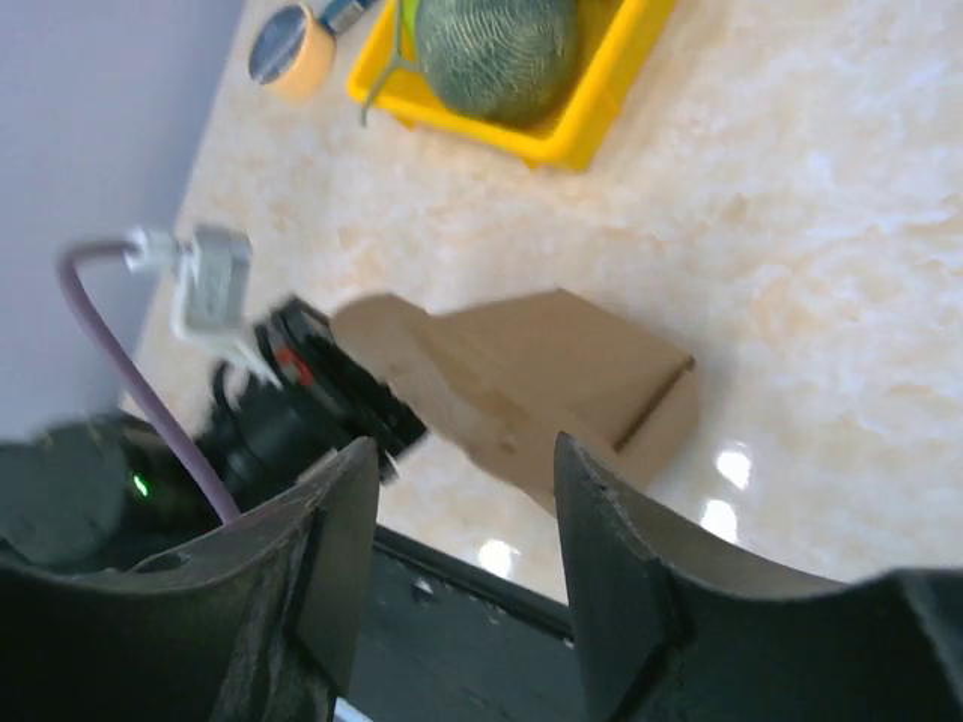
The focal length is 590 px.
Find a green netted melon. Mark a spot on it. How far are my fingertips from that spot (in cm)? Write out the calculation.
Where the fingertips would meet: pixel (466, 446), depth ≈ 14.9 cm
Green netted melon: pixel (497, 59), depth ≈ 39.0 cm
Forward = object depth − fingertip depth = 39.0 − 14.9 = 24.1 cm
Right of the fingertips ≈ 1.4 cm
Down from the fingertips ≈ -22.4 cm
Straight-line distance = √(forward² + right² + down²) = √(24.1² + 1.4² + (-22.4)²) = 32.9 cm
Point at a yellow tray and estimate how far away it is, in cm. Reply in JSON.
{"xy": [620, 29], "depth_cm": 38.1}
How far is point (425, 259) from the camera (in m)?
0.512
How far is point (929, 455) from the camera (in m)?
0.303
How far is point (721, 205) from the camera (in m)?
0.386
